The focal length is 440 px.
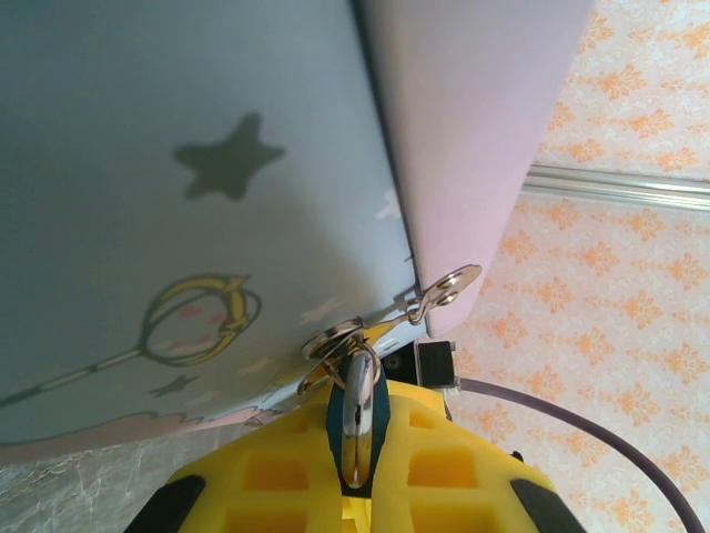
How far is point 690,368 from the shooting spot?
2.023ft

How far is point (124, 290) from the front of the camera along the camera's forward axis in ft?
0.15

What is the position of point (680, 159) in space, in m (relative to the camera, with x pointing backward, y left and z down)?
(-0.639, -0.489, -0.160)

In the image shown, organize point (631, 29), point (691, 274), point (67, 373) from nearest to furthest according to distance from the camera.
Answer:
1. point (67, 373)
2. point (631, 29)
3. point (691, 274)

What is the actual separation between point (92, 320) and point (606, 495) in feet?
2.35

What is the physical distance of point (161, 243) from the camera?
0.04 meters

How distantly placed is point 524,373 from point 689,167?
0.40 m

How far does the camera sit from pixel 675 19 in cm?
45.6

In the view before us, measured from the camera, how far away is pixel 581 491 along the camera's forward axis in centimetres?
58.6

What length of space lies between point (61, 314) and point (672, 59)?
654 millimetres

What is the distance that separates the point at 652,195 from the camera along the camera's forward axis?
0.69 metres

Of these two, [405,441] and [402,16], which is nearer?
[402,16]

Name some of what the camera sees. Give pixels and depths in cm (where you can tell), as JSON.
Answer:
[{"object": "padlock", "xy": [377, 420]}, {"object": "black block", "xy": [435, 364], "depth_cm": 22.0}, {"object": "pastel tin", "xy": [166, 222], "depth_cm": 4.1}]

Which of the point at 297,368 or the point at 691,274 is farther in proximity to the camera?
the point at 691,274

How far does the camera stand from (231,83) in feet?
0.11

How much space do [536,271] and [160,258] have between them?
0.73 m

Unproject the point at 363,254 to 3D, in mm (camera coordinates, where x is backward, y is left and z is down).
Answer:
(-64, -2, -2)

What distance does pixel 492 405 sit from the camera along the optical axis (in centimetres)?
64.1
